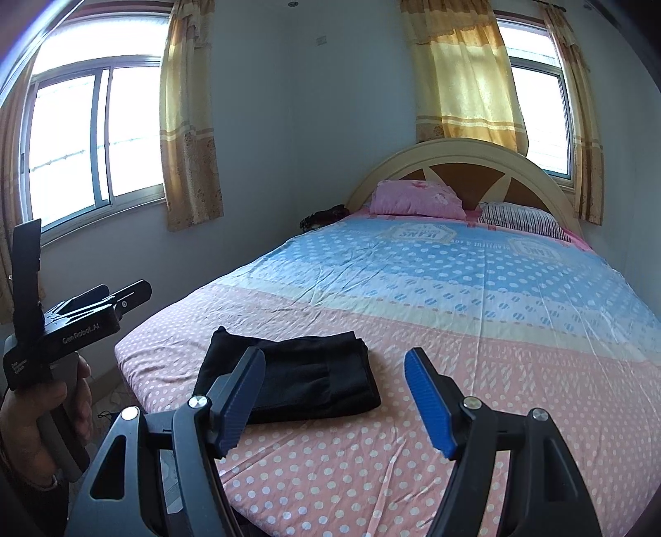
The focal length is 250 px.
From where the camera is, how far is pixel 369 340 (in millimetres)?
464

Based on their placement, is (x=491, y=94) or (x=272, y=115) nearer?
(x=491, y=94)

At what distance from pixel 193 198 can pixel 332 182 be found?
49.39 inches

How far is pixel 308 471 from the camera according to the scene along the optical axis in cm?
23.8

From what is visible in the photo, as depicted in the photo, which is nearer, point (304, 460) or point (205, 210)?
point (304, 460)

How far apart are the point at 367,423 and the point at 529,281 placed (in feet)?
2.17

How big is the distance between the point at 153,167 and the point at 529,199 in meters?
2.49

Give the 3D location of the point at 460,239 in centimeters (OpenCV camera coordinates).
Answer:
(56.6, -19.9, 101.0)

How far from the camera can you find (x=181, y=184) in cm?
115.7

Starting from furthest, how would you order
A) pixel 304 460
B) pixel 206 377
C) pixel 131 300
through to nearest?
1. pixel 206 377
2. pixel 304 460
3. pixel 131 300

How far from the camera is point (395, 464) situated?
238mm

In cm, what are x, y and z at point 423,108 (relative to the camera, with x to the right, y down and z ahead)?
(67.2, -130.4, 145.6)

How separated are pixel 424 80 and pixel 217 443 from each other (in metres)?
2.14

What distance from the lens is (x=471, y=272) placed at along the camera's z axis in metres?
0.70

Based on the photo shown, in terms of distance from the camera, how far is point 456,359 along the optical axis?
388mm

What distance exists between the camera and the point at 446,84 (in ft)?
4.21

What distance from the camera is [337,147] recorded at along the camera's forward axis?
1.94 meters

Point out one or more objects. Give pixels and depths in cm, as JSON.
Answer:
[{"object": "striped pillow", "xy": [521, 219], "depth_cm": 117.8}, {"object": "pink pillow", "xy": [417, 200], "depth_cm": 138.1}, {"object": "curved headboard", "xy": [463, 151], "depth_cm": 144.2}]
